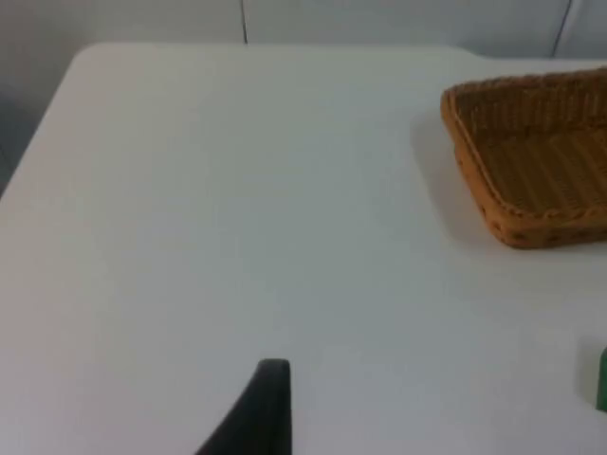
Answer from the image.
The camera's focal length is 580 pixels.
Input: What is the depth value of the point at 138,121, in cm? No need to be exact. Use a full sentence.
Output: The range from the camera to the point at 138,121 is 65 centimetres.
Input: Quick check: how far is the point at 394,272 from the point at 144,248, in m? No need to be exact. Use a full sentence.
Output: The straight-line distance between the point at 394,272 and the point at 144,248 is 0.22 metres.
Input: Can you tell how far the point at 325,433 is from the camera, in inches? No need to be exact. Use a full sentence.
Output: From where the picture was taken, the point at 325,433 is about 16 inches away.
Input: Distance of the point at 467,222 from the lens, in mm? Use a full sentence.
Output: Measured from the camera, the point at 467,222 is 549 millimetres away.
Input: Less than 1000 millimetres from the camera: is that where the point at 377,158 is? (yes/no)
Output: Yes.
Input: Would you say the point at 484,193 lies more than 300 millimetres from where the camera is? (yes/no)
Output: Yes.
